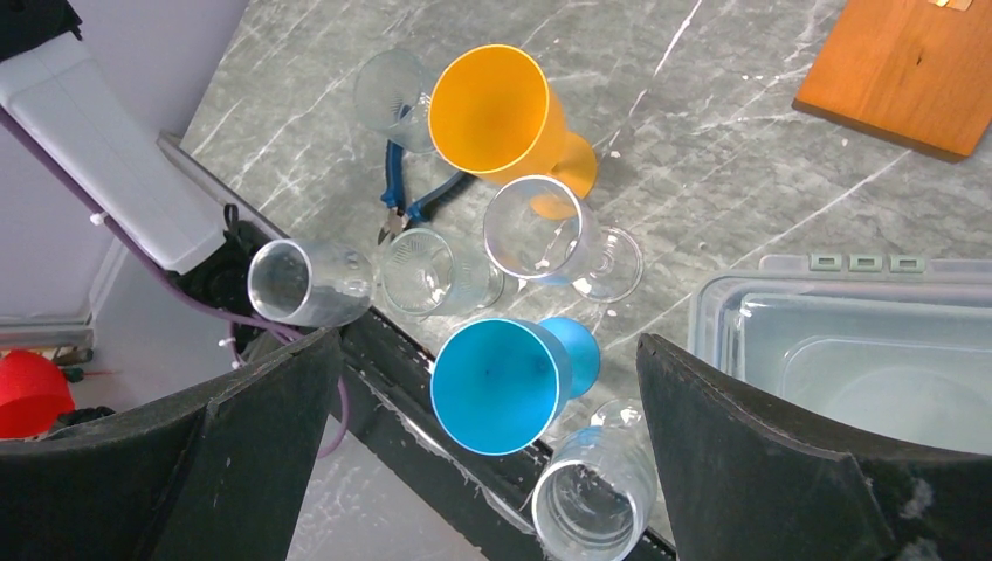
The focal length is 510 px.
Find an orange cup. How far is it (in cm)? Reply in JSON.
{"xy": [501, 137], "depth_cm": 39.3}
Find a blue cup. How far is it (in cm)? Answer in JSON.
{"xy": [515, 367], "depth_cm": 39.6}
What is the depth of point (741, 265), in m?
0.415
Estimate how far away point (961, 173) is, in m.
0.366
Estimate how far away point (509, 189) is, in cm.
26.6
